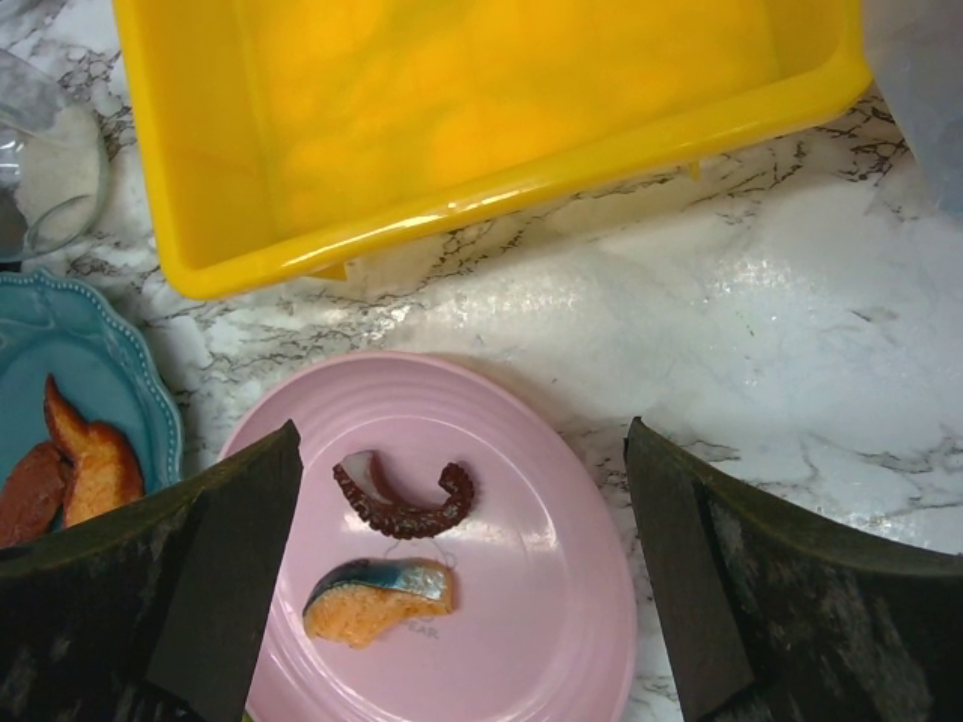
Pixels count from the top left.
Question: Does the pink plate @ (536,643) lie within 7.5 in of the gripper's fingertips in a direct line?
a) Yes b) No
Answer: a

Question: Would the gripper have to move left to line up with the yellow tray @ (316,134)?
a) No b) Yes
Answer: b

Question: gripper goes 13 in forward, fingertips past the yellow tray @ (316,134)?
a) No b) Yes
Answer: b

Question: From the yellow tray @ (316,134), is the pink plate @ (536,643) down or up in the frame?
a) down b) up
Answer: a

